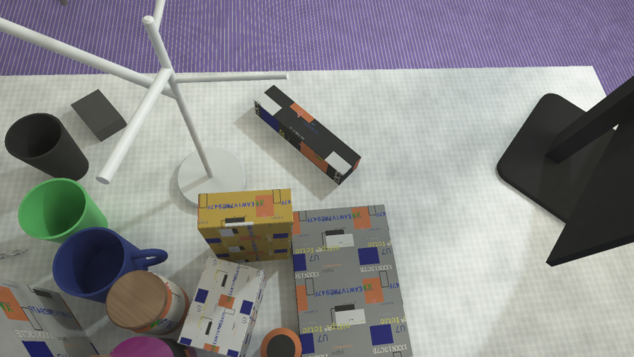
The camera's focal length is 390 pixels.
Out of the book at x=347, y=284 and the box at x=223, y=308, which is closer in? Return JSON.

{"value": "box"}

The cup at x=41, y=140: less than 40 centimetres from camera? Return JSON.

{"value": false}

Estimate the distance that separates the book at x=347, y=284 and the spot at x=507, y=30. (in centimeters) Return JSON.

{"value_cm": 175.4}

